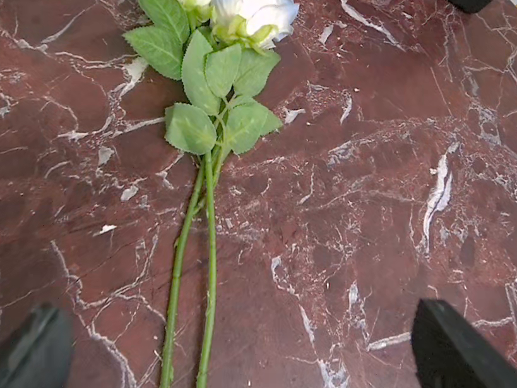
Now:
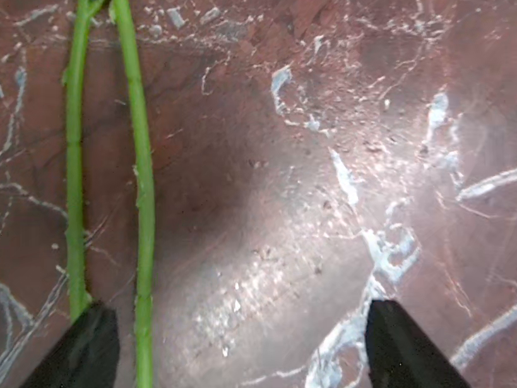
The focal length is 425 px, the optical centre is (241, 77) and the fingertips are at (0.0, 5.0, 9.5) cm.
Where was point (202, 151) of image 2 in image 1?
[235, 295]
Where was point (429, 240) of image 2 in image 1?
[354, 373]
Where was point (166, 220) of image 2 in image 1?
[215, 332]
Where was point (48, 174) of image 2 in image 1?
[159, 294]
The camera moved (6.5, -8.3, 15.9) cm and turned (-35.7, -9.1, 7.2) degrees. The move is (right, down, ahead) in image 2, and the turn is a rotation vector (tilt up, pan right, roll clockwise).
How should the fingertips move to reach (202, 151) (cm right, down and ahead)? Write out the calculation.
Match in image 1: (235, 295)
Lens distortion: small, but non-square pixels can throw off triangulation
Depth by eye ≈ 15.2 cm
Right of the camera = (x - centre x) · depth / focal length = (202 - 241) · 15.2 / 425 = -1.4 cm
Down from the camera = (y - centre y) · depth / focal length = (151 - 77) · 15.2 / 425 = 2.6 cm
From the fingertips = (right, down, depth) - fingertips = (-1.4, 2.6, 15.2) - (0.0, 5.0, 9.5) = (-1.4, -2.4, 5.7) cm
Between the fingers? no
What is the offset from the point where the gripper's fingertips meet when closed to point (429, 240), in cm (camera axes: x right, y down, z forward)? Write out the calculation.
Match in image 1: (354, 373)
Lens distortion: small, but non-square pixels can throw off triangulation
Depth by eye ≈ 16.5 cm
Right of the camera ≈ 7.3 cm
Down from the camera ≈ 5.9 cm
From the fingertips = (right, down, depth) - fingertips = (7.3, 5.9, 16.5) - (0.0, 5.0, 9.5) = (7.3, 0.9, 7.0) cm
Between the fingers? no
